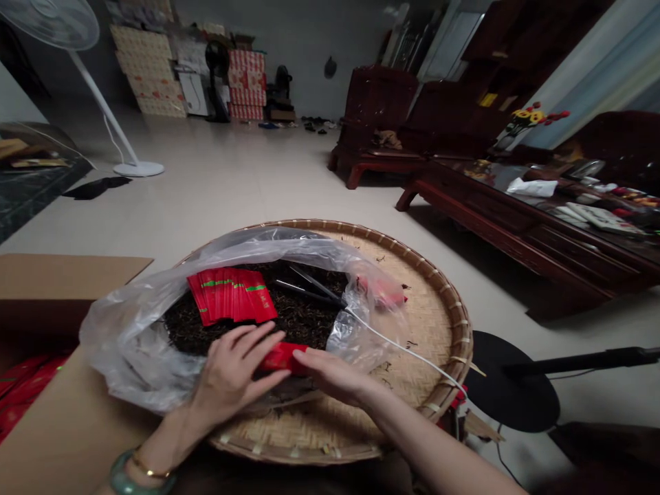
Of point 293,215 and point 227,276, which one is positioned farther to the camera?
point 293,215

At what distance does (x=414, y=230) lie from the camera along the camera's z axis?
1.641m

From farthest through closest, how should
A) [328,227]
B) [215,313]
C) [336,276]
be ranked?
[328,227] > [336,276] > [215,313]

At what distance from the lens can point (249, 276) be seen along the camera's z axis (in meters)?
0.432

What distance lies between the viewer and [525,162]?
2.465 metres

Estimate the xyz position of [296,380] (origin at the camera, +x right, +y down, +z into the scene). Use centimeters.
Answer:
(-5.5, 28.4, 34.4)

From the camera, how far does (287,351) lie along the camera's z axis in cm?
32.3

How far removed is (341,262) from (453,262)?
1212mm

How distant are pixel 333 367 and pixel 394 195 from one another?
6.726ft

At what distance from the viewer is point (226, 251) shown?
1.205 ft

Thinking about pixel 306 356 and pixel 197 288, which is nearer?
pixel 306 356

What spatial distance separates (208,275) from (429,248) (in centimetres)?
141.4

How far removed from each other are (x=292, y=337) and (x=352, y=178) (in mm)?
1885

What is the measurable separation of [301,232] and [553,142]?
10.499 feet

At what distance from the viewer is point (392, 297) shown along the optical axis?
17.99 inches

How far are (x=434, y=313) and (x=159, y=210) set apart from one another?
1.641 m

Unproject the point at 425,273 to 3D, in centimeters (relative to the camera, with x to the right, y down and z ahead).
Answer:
(26.5, 9.7, 62.1)

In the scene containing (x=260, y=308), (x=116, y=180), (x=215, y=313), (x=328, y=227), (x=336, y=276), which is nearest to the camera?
(x=215, y=313)

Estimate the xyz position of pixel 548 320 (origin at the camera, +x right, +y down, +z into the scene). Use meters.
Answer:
(1.096, 0.490, 1.160)

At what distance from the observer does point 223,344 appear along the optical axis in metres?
0.277

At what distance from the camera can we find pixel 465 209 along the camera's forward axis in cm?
140.1

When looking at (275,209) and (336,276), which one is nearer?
(336,276)

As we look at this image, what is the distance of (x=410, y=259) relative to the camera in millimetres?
651
